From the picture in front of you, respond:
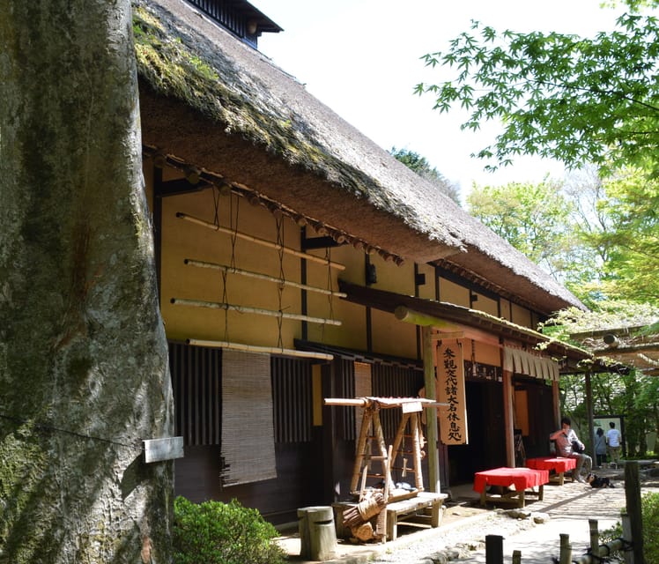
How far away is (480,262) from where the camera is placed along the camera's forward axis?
1175 cm

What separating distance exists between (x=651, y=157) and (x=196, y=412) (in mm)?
5079

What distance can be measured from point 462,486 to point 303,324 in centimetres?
655

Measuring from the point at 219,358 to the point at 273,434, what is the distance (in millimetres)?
1210

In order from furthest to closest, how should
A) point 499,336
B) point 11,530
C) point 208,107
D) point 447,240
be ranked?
1. point 499,336
2. point 447,240
3. point 208,107
4. point 11,530

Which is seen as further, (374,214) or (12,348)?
(374,214)

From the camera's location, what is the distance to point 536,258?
95.2ft

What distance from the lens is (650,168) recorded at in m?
7.35

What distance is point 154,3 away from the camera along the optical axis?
7000mm

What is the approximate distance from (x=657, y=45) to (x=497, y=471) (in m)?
6.62

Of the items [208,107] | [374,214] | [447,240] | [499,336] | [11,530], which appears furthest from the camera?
[499,336]

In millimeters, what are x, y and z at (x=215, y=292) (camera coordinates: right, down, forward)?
(-1182, 105, 7246)

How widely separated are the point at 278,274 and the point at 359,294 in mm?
1448

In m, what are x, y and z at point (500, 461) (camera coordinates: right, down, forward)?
(3.55, 3.71, 14.48)

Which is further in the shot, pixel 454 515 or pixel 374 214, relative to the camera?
pixel 454 515

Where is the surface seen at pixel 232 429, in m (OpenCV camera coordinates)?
(-0.99, 1.50, 7.11)

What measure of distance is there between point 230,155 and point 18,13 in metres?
3.00

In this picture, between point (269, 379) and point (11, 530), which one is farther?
point (269, 379)

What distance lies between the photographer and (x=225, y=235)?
7434 millimetres

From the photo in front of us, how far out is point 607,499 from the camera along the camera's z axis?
11.4 meters

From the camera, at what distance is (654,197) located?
30.3 feet

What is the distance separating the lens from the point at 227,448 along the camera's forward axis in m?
7.04

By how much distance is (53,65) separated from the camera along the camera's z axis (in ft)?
9.07
